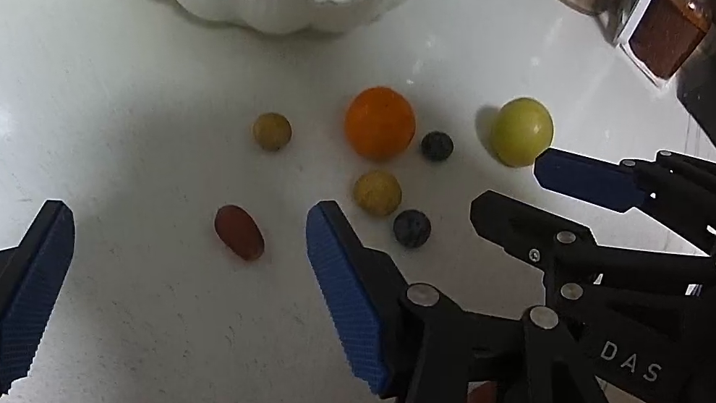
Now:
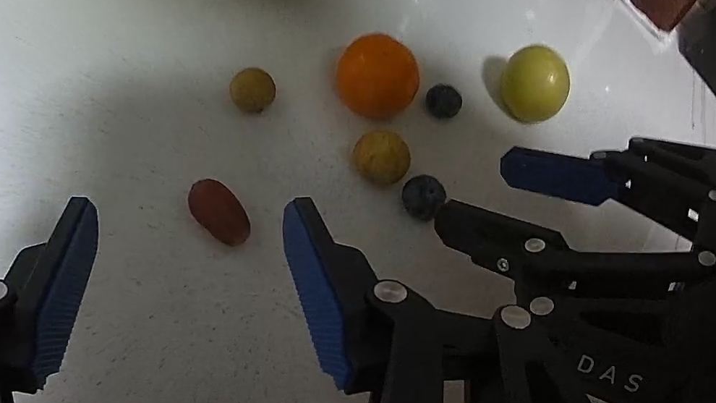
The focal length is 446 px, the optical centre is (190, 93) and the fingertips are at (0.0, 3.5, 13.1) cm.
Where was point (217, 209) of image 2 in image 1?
[238, 230]
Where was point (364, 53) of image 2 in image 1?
[368, 103]
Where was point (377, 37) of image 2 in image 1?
[380, 90]
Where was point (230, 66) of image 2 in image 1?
[253, 109]
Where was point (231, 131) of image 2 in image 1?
[251, 165]
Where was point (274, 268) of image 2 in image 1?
[282, 281]
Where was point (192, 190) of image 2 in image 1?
[218, 214]
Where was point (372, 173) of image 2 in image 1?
[369, 206]
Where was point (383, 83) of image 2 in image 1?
[384, 130]
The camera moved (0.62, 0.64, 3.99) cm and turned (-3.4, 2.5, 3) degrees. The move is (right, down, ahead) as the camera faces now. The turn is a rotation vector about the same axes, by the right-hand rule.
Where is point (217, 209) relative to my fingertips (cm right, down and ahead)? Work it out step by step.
Same point in image 1: (238, 230)
Lens distortion: too large to triangulate
Depth ≈ 18.0 cm
Right of the camera = (x - centre x) · depth / focal length = (217 - 190) · 18.0 / 446 = 1.1 cm
Down from the camera = (y - centre y) · depth / focal length = (209 - 93) · 18.0 / 446 = 4.7 cm
Offset = (right, down, depth) - fingertips = (1.1, 4.7, 18.0) - (0.0, 3.5, 13.1) = (1.1, 1.2, 4.9) cm
If I closed now, would that point be between the fingertips? no
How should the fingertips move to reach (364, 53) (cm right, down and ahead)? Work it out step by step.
Same point in image 1: (368, 103)
Lens distortion: too large to triangulate
Depth ≈ 21.4 cm
Right of the camera ≈ 8.8 cm
Down from the camera ≈ -2.0 cm
Offset = (right, down, depth) - fingertips = (8.8, -2.0, 21.4) - (0.0, 3.5, 13.1) = (8.8, -5.5, 8.3) cm
If I closed now, would that point be between the fingertips? no
